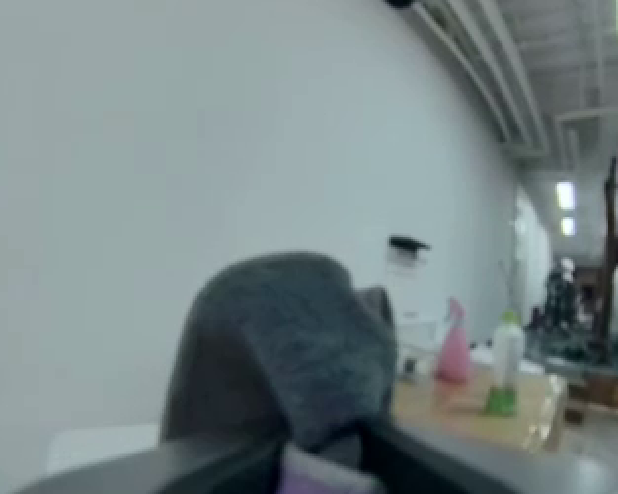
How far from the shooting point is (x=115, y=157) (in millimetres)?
656

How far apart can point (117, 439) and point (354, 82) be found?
57.04 inches

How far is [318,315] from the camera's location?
98 millimetres

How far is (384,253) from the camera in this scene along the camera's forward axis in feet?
4.455

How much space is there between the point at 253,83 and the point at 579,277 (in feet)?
18.531

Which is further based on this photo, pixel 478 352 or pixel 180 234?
pixel 478 352

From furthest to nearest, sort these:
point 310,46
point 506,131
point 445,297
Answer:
point 506,131
point 445,297
point 310,46

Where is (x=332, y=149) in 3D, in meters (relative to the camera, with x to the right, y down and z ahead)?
(0.090, -0.383, 1.138)

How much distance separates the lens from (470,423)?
1.261 feet

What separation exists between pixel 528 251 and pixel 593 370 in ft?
7.632

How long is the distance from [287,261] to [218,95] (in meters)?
0.893

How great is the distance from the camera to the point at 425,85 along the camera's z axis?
167.0 centimetres

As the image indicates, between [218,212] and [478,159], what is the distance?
7.584ft

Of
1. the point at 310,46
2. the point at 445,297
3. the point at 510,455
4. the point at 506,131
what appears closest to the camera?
the point at 510,455

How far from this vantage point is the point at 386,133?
1374mm

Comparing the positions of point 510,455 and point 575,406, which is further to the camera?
point 575,406

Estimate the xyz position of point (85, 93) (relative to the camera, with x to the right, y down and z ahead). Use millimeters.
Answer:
(-543, -379, 598)

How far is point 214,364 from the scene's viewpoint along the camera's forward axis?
0.099 meters

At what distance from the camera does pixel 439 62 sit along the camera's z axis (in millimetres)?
1830

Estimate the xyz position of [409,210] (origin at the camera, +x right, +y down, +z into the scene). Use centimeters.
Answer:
(52.6, -19.7, 151.2)

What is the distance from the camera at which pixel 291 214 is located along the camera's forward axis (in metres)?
1.011

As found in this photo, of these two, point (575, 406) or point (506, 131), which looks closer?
point (575, 406)

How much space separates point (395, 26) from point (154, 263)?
175.3 cm
